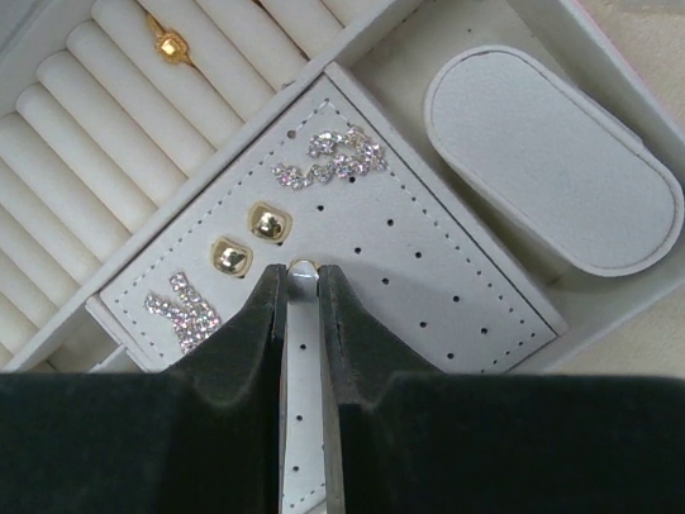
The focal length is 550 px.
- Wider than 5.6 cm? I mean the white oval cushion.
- nope
